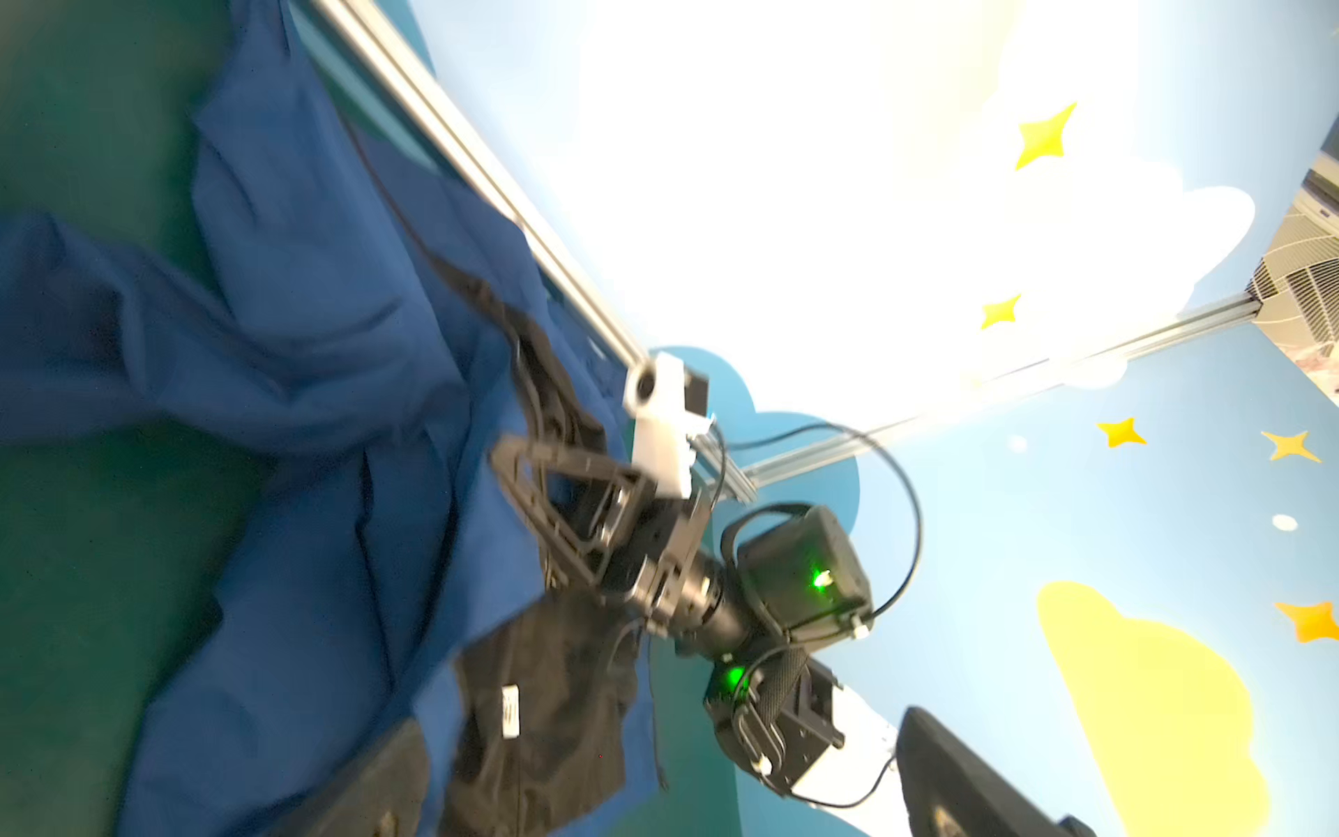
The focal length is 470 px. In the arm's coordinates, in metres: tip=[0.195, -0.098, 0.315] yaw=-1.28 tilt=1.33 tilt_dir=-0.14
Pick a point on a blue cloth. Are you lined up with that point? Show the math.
Blue cloth: at (337, 367)
Spot straight below the gripper: (95, 792)
Gap right in the image ≈ -0.015 m (measured in the arm's xy plane; from this camera angle, the point appears right of the landing spot)
Gap up in the image ≈ 0.200 m
Image right, in the arm's axes = (cos(yaw), sin(yaw)) = (cos(-1.28), sin(-1.28)) = (0.287, -0.958)
Image up, in the arm's axes = (-sin(yaw), cos(yaw)) = (0.958, 0.287)
Move = gap right × image right + gap up × image up = -0.015 × (0.287, -0.958) + 0.200 × (0.958, 0.287) = (0.187, 0.072) m
Target = tip + move = (0.195, -0.098) + (0.187, 0.072) = (0.382, -0.026) m
Length of the move = √(0.187² + 0.072²) = 0.200 m
Lined up (within 0.02 m)? 0.200 ≥ 0.02, so no
